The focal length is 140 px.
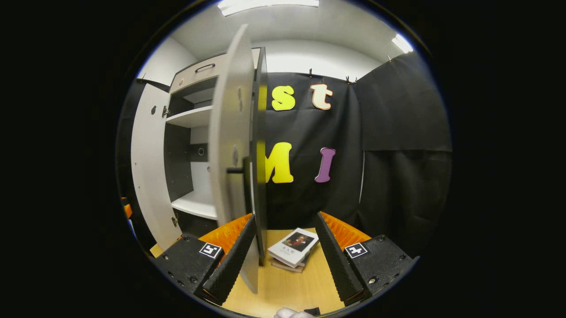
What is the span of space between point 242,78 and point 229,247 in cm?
33.6

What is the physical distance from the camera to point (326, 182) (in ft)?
3.278

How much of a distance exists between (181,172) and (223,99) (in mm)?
701

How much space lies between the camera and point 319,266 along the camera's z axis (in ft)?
1.484

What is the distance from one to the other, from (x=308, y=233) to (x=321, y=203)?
449mm

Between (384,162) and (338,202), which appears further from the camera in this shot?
(338,202)

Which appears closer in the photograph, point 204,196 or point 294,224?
point 204,196

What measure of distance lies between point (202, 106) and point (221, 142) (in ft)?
2.349

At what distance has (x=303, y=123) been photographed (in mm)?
902

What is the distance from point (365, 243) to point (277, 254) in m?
0.564

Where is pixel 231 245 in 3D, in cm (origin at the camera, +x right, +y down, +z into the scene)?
(-4.2, 6.9, 8.3)

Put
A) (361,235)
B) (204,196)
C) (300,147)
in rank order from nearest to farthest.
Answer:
(361,235) → (204,196) → (300,147)

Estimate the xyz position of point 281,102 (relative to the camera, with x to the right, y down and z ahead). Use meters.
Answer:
(-0.017, -0.555, 0.854)

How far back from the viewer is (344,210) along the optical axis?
1.052m

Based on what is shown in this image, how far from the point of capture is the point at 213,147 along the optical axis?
156mm

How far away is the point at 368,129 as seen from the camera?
84.2cm

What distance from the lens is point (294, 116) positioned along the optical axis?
34.98 inches

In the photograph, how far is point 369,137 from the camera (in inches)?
33.36

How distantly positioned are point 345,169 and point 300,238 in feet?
2.279

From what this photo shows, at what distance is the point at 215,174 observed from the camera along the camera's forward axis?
0.161m

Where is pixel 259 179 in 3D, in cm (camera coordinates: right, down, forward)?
(-8.3, 3.9, 46.6)

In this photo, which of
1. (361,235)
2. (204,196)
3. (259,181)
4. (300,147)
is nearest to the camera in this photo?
(361,235)

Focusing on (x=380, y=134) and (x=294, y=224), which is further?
(x=294, y=224)
